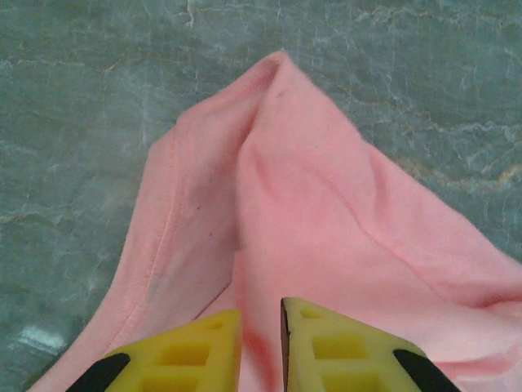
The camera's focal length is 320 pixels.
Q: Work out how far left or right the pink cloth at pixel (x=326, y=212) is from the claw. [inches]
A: right: 1.3in
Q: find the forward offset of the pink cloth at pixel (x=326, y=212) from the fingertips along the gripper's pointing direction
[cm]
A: 8.0cm
